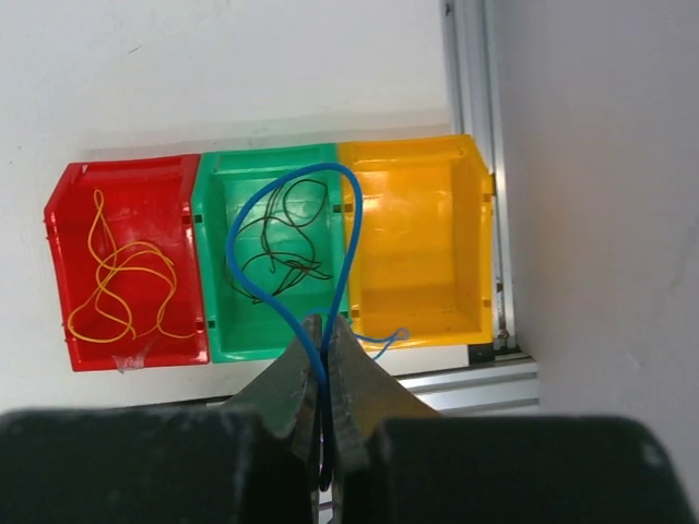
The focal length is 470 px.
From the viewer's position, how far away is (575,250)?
0.387 m

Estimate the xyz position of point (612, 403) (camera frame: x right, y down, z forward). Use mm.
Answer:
(201, 108, 367)

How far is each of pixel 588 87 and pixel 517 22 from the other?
12.5 cm

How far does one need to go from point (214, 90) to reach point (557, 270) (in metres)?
0.353

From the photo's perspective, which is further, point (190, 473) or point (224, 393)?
point (224, 393)

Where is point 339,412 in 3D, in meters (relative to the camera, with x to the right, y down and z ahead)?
(-0.002, 0.024, 0.075)

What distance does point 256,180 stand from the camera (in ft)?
1.461

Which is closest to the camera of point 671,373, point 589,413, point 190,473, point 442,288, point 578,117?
point 190,473

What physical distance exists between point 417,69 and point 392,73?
0.024 metres

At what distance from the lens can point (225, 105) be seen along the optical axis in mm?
439

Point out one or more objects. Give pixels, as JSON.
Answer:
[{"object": "blue cable", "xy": [346, 229]}]

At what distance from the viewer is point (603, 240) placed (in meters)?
0.345

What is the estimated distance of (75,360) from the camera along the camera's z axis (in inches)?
15.29

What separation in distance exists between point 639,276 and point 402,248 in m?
0.208

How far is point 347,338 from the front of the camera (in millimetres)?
117

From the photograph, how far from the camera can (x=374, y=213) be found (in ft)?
1.502

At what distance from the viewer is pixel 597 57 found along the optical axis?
31.2 cm

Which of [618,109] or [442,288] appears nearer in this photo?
[618,109]
